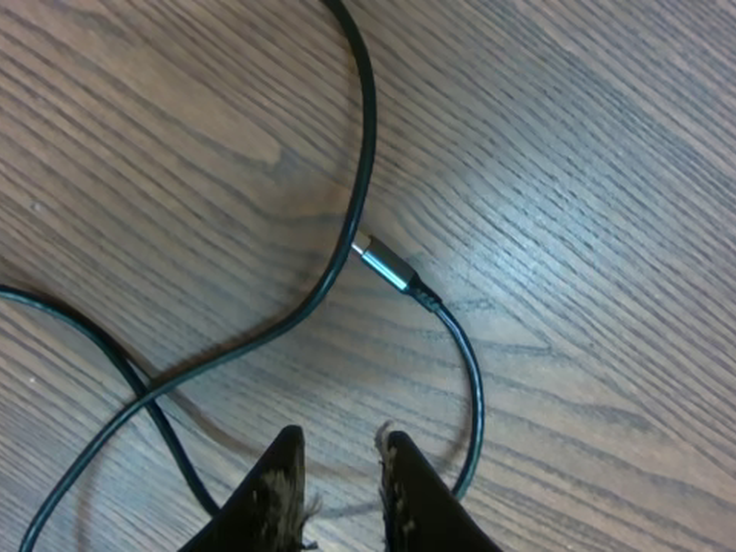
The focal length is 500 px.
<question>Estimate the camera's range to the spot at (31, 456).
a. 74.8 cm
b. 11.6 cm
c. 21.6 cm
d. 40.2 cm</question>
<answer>c</answer>
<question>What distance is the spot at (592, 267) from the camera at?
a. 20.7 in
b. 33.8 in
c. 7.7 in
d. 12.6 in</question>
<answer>c</answer>
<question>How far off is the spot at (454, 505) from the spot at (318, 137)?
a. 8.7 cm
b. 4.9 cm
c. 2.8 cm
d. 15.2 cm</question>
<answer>d</answer>
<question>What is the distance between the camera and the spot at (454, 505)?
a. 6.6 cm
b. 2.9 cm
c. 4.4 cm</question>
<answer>a</answer>
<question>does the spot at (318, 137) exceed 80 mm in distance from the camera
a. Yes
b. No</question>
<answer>a</answer>
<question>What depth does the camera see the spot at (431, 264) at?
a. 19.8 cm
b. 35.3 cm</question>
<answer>a</answer>
